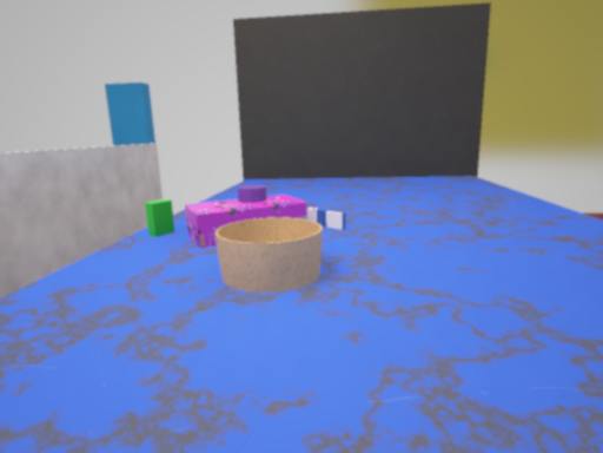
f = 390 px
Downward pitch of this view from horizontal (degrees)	13 degrees
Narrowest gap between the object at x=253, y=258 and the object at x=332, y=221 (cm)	15.5 centimetres
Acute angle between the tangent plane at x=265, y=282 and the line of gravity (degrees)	6 degrees
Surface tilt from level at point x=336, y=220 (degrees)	90 degrees
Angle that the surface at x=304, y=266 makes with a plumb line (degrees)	4 degrees
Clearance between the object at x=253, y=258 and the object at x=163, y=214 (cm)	20.3 centimetres
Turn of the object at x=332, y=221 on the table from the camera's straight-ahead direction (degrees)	48 degrees
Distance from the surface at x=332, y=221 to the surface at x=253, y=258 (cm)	27.5 centimetres
